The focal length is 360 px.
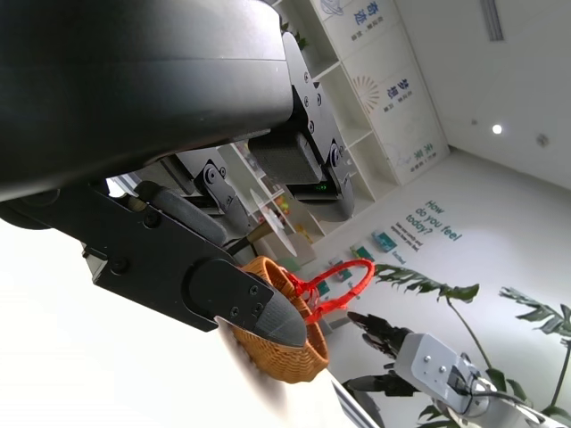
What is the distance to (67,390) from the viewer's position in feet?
0.727

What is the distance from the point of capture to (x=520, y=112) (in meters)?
2.887

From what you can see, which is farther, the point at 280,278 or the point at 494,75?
the point at 494,75

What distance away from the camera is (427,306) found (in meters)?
2.881

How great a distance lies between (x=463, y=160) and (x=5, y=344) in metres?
4.317

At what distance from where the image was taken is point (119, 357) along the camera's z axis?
281 millimetres

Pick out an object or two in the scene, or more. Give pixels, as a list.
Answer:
- basket [291,352]

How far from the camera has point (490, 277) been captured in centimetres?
281.5

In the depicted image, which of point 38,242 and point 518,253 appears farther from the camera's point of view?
point 518,253

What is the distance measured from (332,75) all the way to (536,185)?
7.232 ft

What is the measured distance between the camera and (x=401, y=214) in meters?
3.837

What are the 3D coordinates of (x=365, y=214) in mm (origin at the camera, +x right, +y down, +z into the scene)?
(872, 6, 4125)

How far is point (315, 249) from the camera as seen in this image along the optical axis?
417.3 cm

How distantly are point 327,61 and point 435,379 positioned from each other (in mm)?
3761

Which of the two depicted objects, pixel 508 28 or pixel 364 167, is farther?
pixel 364 167

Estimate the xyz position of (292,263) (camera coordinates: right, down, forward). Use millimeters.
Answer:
(17, 485, 3467)

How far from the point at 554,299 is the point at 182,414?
2.939 m

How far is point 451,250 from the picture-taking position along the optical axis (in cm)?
319.2
